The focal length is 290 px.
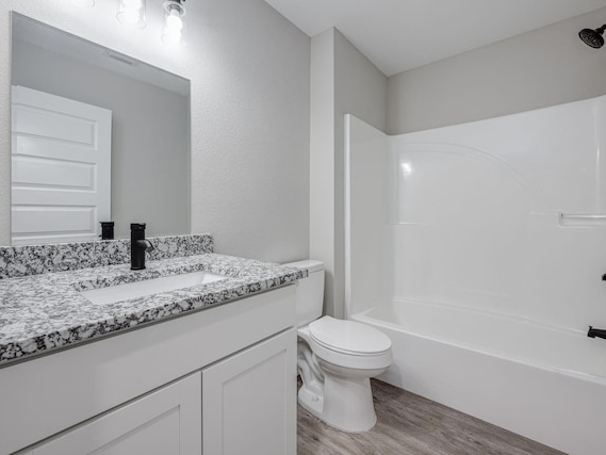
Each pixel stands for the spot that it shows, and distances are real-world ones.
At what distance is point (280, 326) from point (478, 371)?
4.29ft

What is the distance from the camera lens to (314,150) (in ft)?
7.18

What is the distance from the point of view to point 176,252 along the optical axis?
1.36m

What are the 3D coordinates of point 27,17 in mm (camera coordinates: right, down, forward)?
(-925, -704, 982)

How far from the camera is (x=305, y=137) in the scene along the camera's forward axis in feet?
7.07

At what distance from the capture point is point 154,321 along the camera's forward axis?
70 cm

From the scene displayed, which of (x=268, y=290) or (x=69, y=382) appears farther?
(x=268, y=290)

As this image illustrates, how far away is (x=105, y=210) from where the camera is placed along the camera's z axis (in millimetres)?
1170

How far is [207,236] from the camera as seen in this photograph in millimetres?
1489

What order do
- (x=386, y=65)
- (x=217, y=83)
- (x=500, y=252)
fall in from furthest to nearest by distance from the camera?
(x=386, y=65), (x=500, y=252), (x=217, y=83)

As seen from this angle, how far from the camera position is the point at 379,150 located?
2607mm

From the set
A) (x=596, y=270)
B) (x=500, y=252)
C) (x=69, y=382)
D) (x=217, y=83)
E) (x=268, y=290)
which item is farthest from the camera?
(x=500, y=252)

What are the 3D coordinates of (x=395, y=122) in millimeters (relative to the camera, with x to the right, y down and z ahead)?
(890, -1013, 2790)

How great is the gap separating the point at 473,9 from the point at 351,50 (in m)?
0.82

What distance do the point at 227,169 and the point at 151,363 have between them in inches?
43.7

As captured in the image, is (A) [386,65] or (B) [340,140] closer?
(B) [340,140]

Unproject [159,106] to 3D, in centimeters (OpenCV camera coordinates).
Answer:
(-66, -56, 135)

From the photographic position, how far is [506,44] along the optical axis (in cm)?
221

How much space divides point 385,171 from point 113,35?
2.17 meters

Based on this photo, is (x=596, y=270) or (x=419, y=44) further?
(x=419, y=44)

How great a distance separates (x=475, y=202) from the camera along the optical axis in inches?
90.4

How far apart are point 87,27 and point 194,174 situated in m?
0.66

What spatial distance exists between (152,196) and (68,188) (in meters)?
0.30
